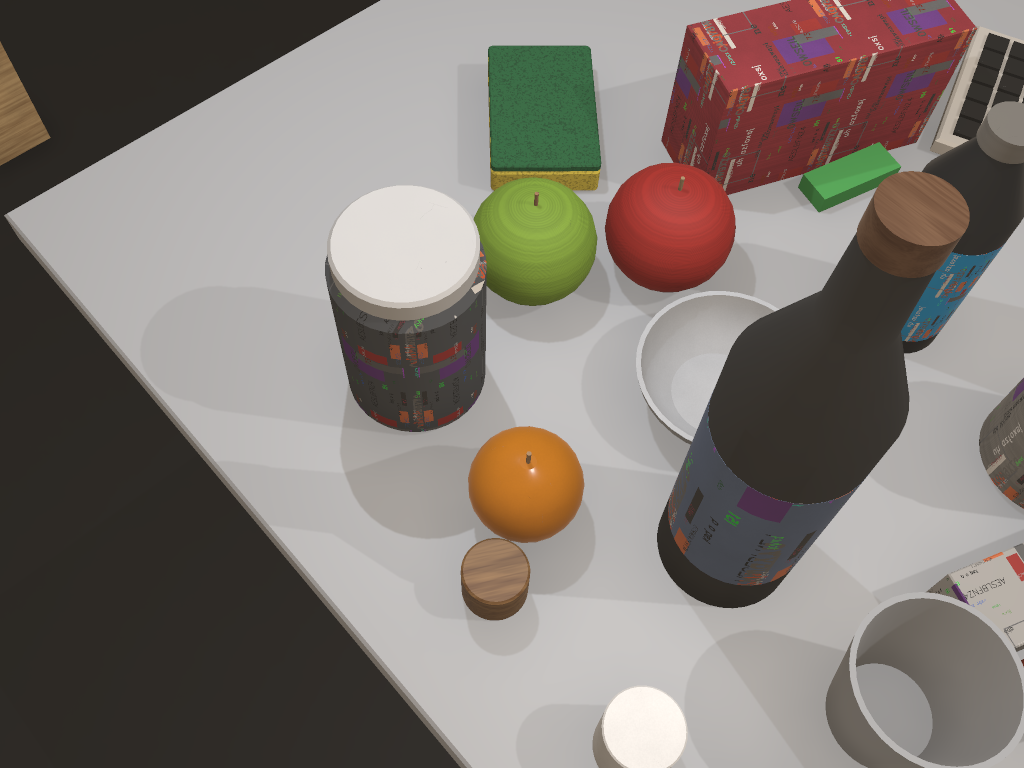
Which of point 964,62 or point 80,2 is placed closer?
point 964,62

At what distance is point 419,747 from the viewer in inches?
48.83

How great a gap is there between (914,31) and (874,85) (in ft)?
0.127

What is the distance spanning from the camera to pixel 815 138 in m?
0.689

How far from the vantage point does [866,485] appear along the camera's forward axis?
1.990 ft

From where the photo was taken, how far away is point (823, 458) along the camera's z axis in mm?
402

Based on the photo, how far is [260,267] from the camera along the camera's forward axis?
67.0 centimetres

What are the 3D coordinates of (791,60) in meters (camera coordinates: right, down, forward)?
(0.171, -0.198, 0.628)

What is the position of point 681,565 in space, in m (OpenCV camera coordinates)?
(0.091, 0.098, 0.552)

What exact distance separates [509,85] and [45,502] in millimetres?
982

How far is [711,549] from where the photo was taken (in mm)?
509

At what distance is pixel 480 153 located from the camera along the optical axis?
72.3 centimetres

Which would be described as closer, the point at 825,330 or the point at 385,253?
the point at 825,330

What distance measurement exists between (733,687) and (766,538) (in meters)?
0.116

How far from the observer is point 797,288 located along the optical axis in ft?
2.212

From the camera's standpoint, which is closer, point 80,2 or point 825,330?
point 825,330

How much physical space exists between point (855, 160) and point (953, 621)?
13.55 inches
